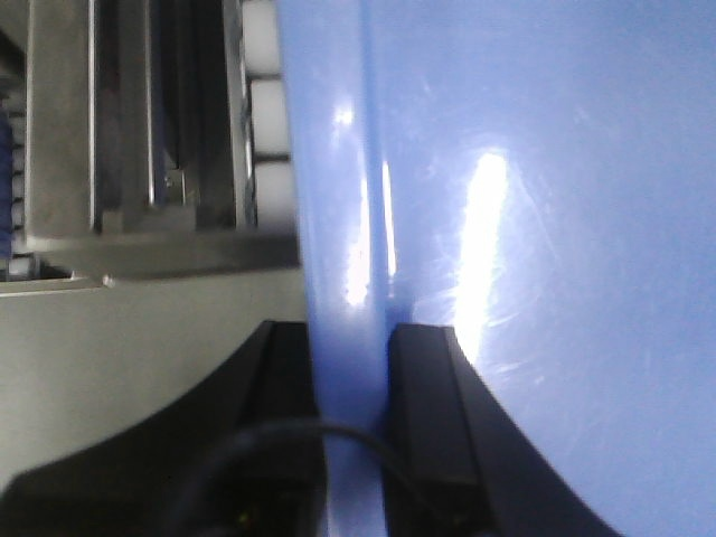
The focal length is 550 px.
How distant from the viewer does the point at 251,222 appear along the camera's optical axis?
267mm

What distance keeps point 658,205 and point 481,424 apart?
0.112m

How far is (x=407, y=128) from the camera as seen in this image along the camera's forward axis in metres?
0.149

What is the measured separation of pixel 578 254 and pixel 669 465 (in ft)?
0.224

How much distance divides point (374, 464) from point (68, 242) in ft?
0.645

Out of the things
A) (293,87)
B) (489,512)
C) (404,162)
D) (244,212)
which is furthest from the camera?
(244,212)

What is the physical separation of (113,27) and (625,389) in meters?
0.266

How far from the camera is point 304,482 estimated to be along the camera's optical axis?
0.234ft

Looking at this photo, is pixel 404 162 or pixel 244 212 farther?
pixel 244 212

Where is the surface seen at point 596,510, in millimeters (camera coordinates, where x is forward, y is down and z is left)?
(163, 78, -74)

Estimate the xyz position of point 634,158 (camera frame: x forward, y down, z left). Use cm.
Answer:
(15.9, -2.5, -8.3)

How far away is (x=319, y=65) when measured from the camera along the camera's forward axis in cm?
8.9

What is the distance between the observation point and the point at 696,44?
16.1 cm

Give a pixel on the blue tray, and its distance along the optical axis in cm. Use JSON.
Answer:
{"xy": [558, 223], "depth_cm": 15.6}

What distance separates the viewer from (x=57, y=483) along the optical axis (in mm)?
60

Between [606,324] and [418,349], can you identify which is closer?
[418,349]

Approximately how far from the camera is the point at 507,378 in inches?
6.05

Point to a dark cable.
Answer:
(258, 426)

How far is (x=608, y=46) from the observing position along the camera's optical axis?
158mm
